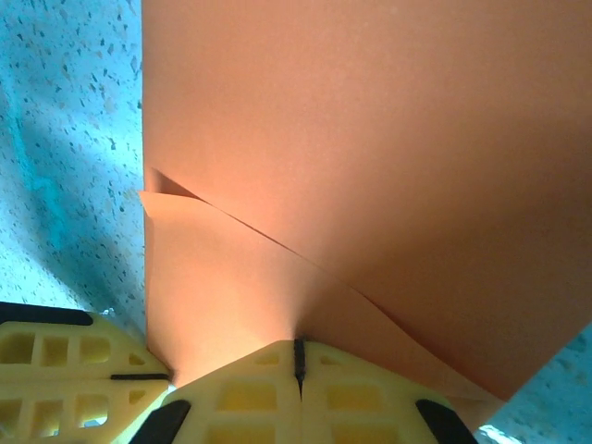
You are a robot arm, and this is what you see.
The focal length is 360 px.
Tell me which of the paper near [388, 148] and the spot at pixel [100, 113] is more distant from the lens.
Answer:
the spot at pixel [100, 113]
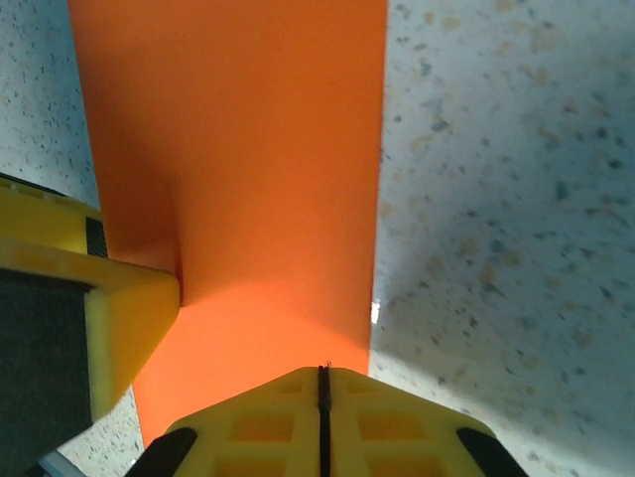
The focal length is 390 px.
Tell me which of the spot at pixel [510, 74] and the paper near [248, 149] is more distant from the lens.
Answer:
the paper near [248, 149]
